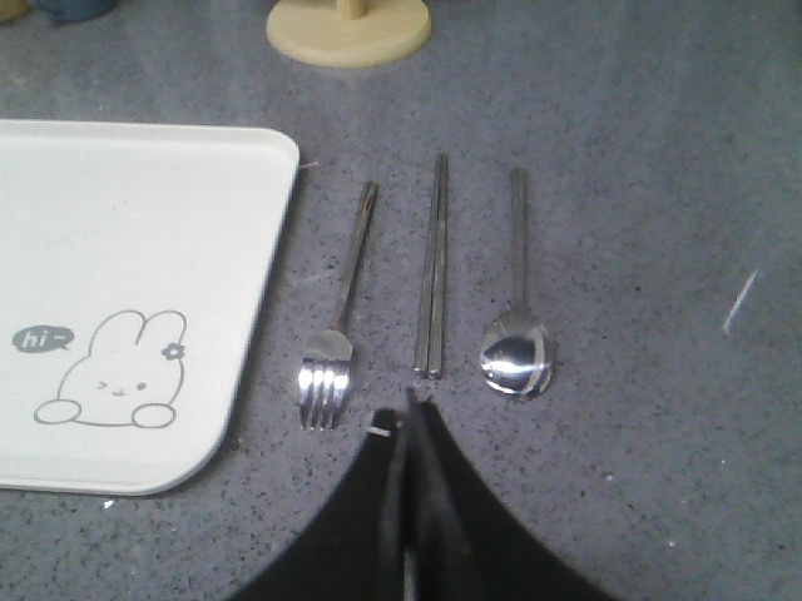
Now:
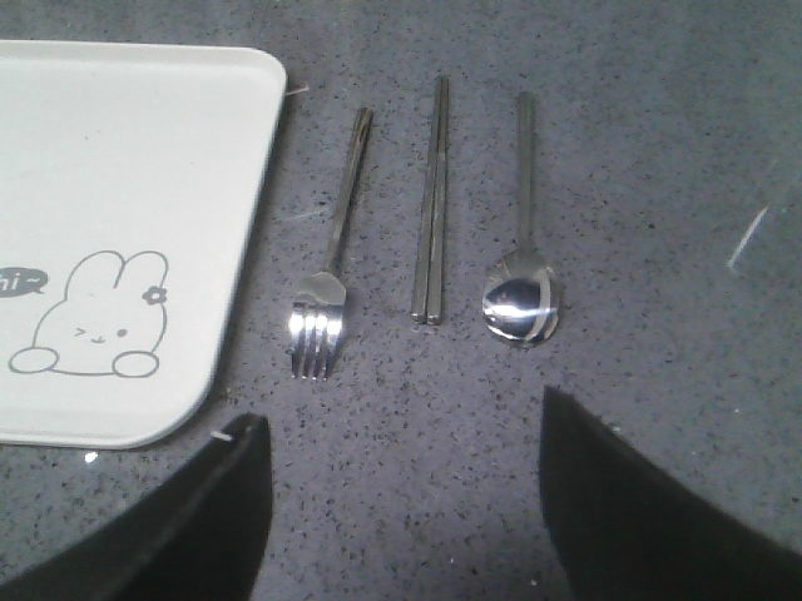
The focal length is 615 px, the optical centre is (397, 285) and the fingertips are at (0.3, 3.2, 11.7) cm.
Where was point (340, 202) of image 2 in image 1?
[347, 265]
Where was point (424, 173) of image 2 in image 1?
[425, 240]
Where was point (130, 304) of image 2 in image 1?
[150, 360]
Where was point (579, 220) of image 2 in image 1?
[570, 283]
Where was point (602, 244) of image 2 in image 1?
[592, 305]
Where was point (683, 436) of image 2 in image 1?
[673, 485]
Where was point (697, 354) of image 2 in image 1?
[684, 408]
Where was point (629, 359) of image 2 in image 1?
[620, 412]
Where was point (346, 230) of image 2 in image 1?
[352, 291]
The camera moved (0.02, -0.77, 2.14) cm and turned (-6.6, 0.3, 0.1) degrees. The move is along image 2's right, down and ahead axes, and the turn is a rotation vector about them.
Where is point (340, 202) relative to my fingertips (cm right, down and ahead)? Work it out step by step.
In image 1: (347, 265)
Lens distortion: small
Corrected for the turn = (347, 265) rotated by (6.6, -0.3, -0.1) degrees = (343, 194)
Parallax in y = 194 - 202 = -8 px, too small to triangulate
Depth ≈ 33.3 cm
Right of the camera = (x - centre x) · depth / focal length = (340 - 397) · 33.3 / 615 = -3.1 cm
Down from the camera = (y - centre y) · depth / focal length = (202 - 285) · 33.3 / 615 = -4.5 cm
From the fingertips = (right, down, depth) - fingertips = (-3.1, -4.5, 33.3) - (0.3, 3.2, 11.7) = (-3.4, -7.7, 21.6) cm
If I closed now, would that point be between the fingertips? no
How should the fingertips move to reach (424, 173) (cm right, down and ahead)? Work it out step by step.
In image 1: (425, 240)
Lens distortion: small
Corrected for the turn = (425, 240) rotated by (6.6, -0.3, -0.1) degrees = (422, 168)
Parallax in y = 168 - 173 = -5 px, too small to triangulate
Depth ≈ 35.0 cm
Right of the camera = (x - centre x) · depth / focal length = (424 - 397) · 35.0 / 615 = 1.5 cm
Down from the camera = (y - centre y) · depth / focal length = (173 - 285) · 35.0 / 615 = -6.4 cm
From the fingertips = (right, down, depth) - fingertips = (1.5, -6.4, 35.0) - (0.3, 3.2, 11.7) = (1.2, -9.6, 23.3) cm
If I closed now, would that point be between the fingertips? no
